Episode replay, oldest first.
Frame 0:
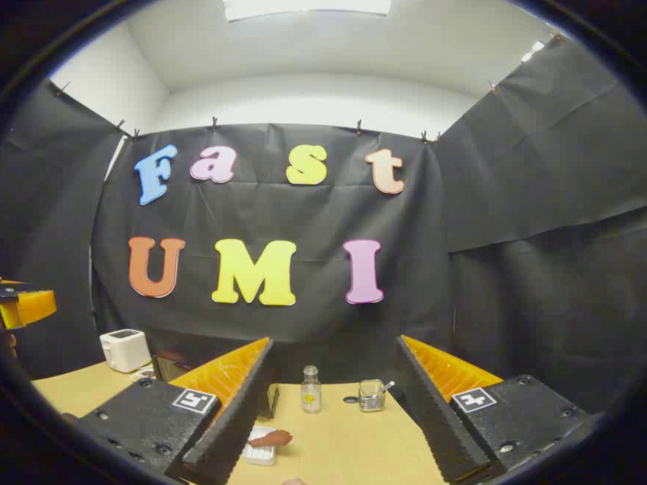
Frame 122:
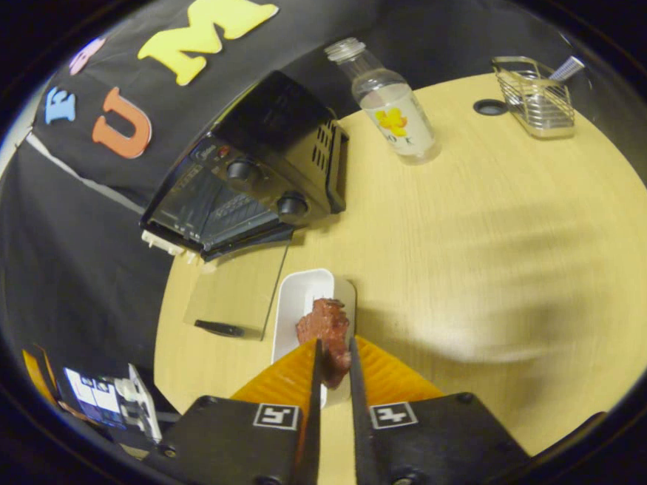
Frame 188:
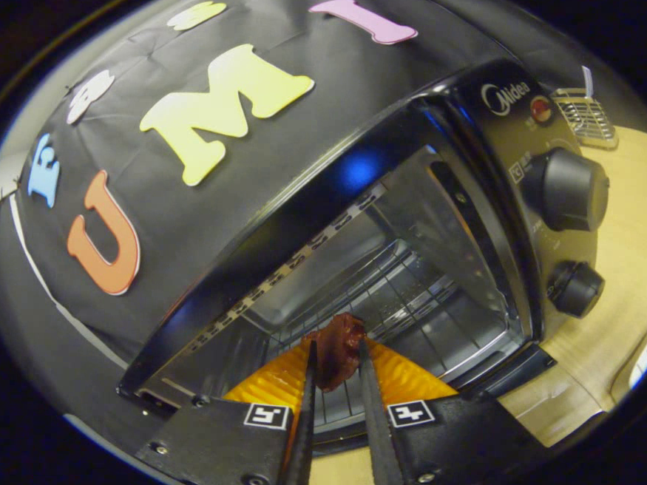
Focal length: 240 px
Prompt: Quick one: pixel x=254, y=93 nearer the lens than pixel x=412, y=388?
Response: No.

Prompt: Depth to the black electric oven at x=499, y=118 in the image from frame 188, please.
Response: The black electric oven at x=499, y=118 in the image from frame 188 sits about 0.051 m away.

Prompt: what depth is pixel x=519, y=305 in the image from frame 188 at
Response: Roughly 0.094 m.

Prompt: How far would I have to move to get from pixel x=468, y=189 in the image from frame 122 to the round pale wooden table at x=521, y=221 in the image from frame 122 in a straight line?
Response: Looks like 0.073 m.

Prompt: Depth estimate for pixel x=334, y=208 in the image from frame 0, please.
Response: That's 1.021 m.

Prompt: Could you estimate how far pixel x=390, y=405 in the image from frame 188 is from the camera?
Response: Estimated at 0.064 m.

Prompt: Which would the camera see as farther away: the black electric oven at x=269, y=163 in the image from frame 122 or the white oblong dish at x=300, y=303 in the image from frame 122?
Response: It's the white oblong dish.

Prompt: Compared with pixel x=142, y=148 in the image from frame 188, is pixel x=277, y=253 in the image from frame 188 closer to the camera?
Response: Yes.

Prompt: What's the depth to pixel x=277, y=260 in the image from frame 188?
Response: 0.086 m.

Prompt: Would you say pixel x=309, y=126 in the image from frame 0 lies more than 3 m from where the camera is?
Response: No.

